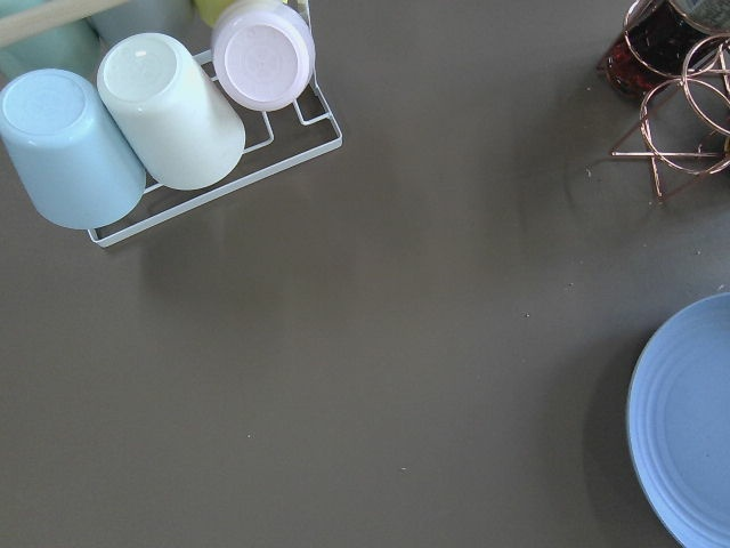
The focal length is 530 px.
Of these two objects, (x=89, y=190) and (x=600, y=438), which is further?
(x=600, y=438)

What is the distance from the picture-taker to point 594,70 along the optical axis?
507 mm

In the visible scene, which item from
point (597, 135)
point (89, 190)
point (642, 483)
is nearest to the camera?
point (89, 190)

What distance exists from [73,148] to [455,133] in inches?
12.38

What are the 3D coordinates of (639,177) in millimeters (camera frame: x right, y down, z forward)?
(250, -91, 483)

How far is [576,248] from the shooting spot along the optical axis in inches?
18.33

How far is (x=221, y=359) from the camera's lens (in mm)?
432

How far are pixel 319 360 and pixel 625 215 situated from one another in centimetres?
29.9

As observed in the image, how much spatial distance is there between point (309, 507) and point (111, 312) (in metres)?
0.225

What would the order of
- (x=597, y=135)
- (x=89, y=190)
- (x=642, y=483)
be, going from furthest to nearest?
1. (x=597, y=135)
2. (x=642, y=483)
3. (x=89, y=190)

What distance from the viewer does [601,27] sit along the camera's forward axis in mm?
518

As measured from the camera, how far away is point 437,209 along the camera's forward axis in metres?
0.469

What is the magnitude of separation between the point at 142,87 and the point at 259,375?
23.0cm

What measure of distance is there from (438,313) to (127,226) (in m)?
0.275

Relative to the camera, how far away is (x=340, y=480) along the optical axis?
0.414m

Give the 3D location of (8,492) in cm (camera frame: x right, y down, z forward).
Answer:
(-27.3, 16.5, 40.3)

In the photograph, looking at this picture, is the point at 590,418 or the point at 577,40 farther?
the point at 577,40

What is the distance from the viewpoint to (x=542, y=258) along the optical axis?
462 millimetres

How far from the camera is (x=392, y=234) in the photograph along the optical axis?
0.462m

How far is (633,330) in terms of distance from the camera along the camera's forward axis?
1.480 feet

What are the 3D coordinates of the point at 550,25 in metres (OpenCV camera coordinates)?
(0.180, -0.245, 0.516)

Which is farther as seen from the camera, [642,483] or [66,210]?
[642,483]

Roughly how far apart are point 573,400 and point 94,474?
38.4 cm
